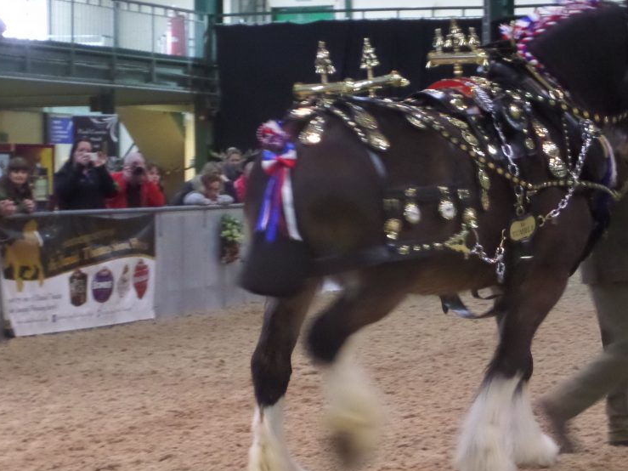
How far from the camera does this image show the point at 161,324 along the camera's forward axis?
1152 cm

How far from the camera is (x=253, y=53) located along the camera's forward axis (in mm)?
22878

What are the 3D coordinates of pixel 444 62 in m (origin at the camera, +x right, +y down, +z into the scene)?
(0.65, -0.86, 6.10)

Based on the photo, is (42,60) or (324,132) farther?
(42,60)

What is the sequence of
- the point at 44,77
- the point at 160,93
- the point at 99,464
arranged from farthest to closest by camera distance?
the point at 160,93 → the point at 44,77 → the point at 99,464

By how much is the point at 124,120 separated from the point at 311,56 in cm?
463

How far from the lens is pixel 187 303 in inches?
486

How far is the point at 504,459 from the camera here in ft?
16.9

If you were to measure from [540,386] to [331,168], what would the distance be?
11.7 ft

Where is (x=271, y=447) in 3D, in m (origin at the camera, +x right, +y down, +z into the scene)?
(-0.17, 0.84, 4.90)

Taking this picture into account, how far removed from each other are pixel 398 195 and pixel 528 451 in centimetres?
145

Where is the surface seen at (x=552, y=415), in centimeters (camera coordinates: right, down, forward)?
(112, 84, 574)

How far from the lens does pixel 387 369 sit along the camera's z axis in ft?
28.5

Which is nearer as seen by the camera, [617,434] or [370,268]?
[370,268]

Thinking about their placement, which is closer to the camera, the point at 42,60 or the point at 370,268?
the point at 370,268

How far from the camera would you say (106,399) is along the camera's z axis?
7731 millimetres

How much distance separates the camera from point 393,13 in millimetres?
31920

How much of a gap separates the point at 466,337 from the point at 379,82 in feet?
16.1

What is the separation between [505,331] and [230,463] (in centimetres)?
145

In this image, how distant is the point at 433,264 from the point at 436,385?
3177 mm

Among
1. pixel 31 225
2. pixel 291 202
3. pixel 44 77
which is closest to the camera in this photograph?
pixel 291 202

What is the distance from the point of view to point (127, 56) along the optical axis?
2124 centimetres

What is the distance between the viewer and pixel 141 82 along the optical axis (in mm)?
21691
